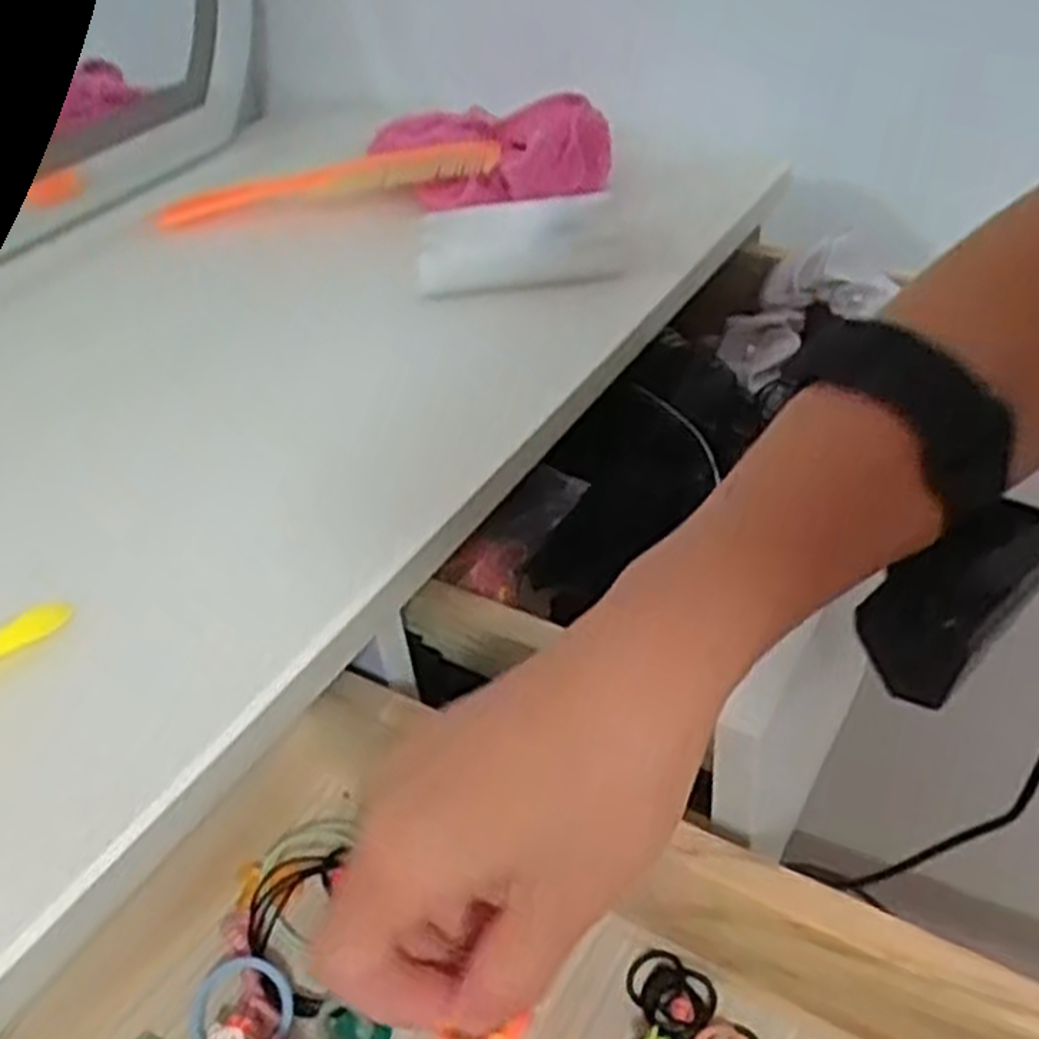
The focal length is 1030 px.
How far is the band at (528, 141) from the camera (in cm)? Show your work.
Edge pixels: (366, 152), (608, 123)
Physical size ≈ 14.1 cm
Size in pixels = √((608 − 366)² + (152 − 123)²) = 244 px
Distance = focal length × physical size ÷ size in pixels = 1030 × 14.1 ÷ 244 = 59.5 cm
